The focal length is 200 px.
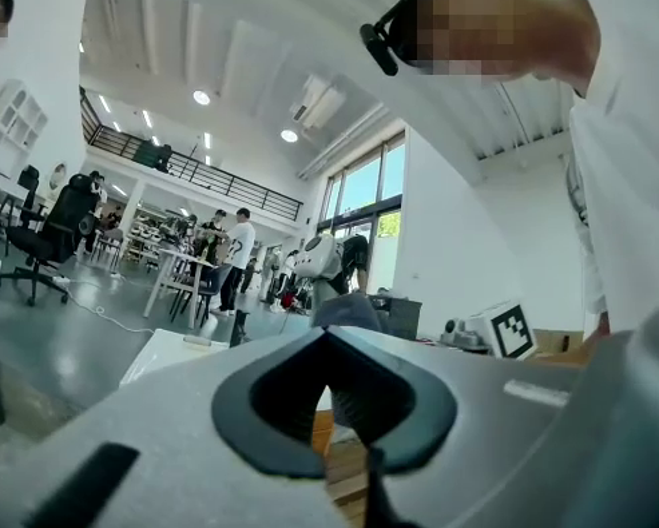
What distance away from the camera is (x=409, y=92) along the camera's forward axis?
1246 millimetres

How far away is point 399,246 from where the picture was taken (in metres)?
3.158

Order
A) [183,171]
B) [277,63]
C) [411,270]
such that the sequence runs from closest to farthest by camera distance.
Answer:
[411,270], [277,63], [183,171]

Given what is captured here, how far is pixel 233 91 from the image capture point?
459.0cm

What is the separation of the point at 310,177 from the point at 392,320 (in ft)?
21.314

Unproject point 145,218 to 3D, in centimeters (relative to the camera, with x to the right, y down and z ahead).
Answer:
(-549.0, -114.7, 453.7)

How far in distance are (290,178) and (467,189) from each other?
609.4 centimetres

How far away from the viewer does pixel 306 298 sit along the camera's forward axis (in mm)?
5105

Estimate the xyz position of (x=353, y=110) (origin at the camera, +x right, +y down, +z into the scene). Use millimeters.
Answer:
(680, -3918, 4242)

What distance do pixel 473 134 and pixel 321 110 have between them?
4179 mm

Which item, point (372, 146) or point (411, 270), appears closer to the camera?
point (411, 270)

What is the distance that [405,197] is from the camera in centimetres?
321.0

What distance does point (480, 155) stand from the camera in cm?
196.5

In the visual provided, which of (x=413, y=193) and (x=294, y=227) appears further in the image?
(x=294, y=227)

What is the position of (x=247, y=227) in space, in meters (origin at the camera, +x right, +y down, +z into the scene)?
(-1.292, -0.550, 2.991)

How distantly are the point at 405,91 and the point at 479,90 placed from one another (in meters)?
0.725

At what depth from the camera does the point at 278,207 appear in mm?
6761

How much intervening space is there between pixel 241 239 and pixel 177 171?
16.447 feet

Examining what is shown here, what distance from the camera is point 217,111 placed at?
202.20 inches

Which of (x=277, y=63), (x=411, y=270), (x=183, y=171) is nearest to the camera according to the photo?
(x=411, y=270)

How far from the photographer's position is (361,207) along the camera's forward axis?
4.610 meters

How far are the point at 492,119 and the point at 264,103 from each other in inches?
257.34

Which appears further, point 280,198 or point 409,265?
point 280,198
